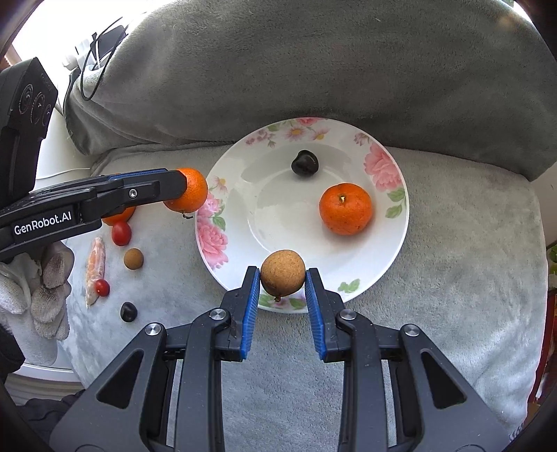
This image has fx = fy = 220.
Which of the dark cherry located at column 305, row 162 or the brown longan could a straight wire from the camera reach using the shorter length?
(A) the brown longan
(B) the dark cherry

(A)

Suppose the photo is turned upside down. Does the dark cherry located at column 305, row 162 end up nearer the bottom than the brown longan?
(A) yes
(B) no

(A)

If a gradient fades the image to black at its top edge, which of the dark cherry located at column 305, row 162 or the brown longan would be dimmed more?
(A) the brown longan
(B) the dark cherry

(B)

